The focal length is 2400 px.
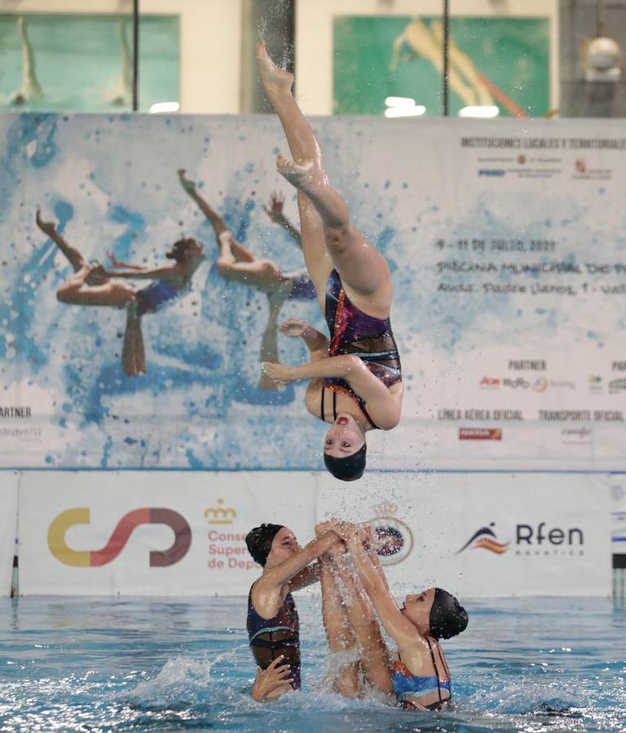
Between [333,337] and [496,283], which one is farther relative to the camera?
[496,283]

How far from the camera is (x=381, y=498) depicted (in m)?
18.3

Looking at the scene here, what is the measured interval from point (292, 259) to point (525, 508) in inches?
105

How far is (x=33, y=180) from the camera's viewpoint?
1883cm

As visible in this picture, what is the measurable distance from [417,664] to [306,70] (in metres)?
9.39

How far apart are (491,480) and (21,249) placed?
4058 mm

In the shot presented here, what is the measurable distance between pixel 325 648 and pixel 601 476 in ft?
14.7

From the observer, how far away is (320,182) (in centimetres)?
1031

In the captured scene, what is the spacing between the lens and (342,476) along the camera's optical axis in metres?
10.8

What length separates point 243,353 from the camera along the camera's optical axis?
18703mm

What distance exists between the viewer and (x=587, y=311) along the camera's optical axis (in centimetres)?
1883

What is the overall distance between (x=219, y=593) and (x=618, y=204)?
4376 millimetres

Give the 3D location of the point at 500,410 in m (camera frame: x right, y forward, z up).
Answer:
(1.45, 18.62, -0.34)

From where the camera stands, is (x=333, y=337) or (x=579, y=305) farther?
(x=579, y=305)

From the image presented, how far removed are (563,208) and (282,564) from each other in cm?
885

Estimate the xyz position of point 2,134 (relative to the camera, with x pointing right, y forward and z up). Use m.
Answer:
(-2.43, 18.81, 1.82)

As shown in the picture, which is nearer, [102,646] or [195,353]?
[102,646]

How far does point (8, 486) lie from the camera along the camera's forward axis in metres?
18.2

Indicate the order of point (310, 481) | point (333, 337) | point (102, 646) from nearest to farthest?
point (333, 337)
point (102, 646)
point (310, 481)

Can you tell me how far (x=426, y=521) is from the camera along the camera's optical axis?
18.2m

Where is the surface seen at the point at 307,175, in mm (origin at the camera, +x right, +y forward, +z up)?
(-22, 10156, 808)

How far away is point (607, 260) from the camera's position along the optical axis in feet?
61.9

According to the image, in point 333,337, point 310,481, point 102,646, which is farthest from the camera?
point 310,481
